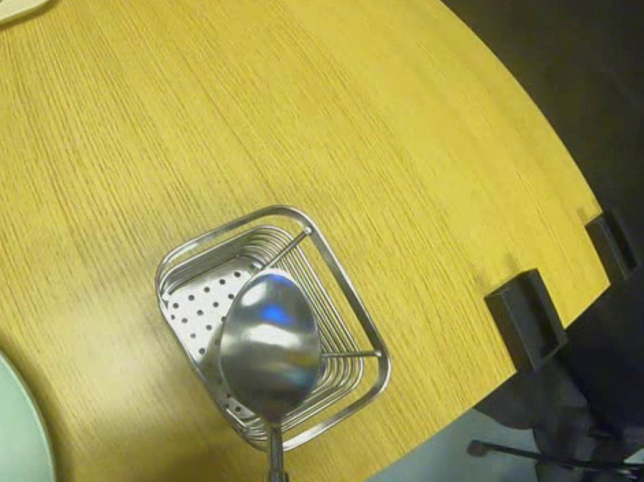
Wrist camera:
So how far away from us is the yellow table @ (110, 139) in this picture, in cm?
28.3

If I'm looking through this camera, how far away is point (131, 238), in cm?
26.6

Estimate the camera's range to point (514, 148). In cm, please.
43.0

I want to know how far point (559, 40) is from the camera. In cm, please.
40.7

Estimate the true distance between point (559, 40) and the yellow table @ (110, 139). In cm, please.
48.7

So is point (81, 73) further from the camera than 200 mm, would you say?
Yes

